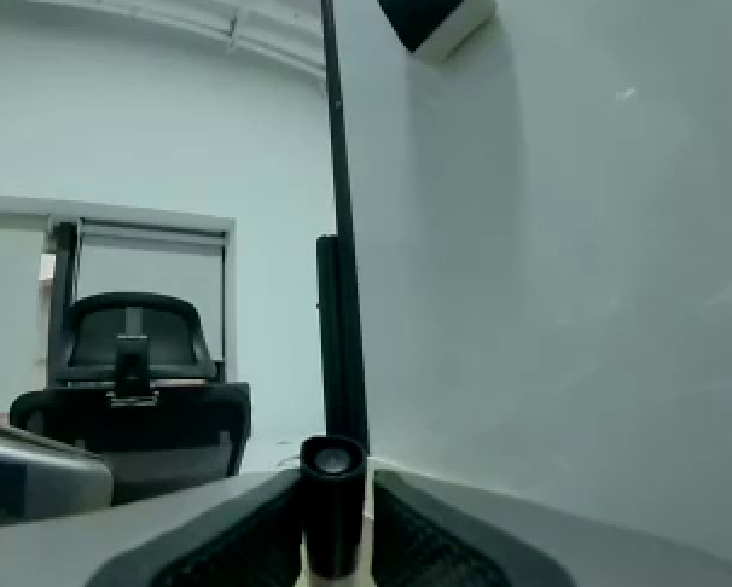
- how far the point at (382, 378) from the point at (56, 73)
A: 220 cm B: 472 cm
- A
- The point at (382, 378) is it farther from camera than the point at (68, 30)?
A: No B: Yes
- A
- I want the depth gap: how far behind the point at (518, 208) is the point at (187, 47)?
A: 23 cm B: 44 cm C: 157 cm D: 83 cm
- C
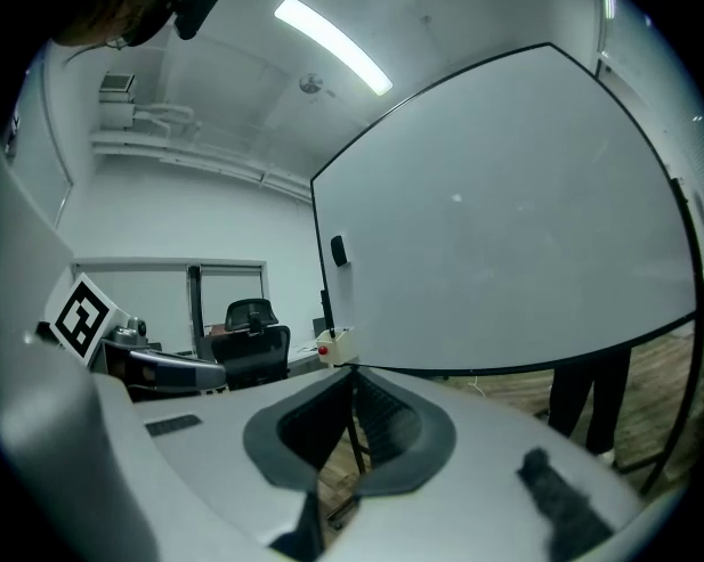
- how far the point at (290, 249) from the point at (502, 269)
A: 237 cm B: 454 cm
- A
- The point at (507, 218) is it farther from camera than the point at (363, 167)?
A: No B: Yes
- A
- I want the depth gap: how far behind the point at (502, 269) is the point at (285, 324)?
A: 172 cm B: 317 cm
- A
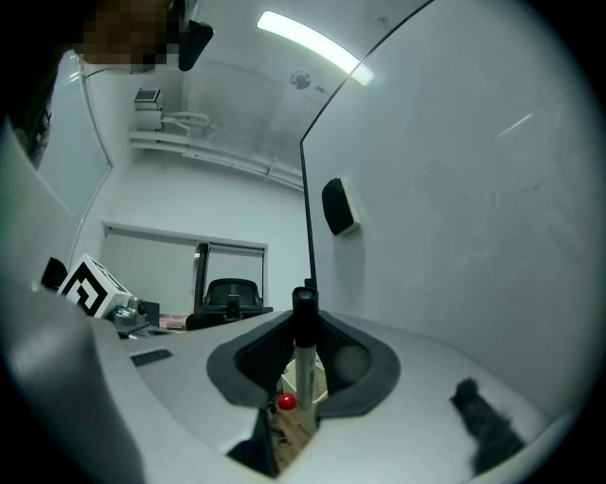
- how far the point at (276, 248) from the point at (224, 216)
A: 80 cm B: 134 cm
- A
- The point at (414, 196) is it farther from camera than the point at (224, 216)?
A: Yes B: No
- B
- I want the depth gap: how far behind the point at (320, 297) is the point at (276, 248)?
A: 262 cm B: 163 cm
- B
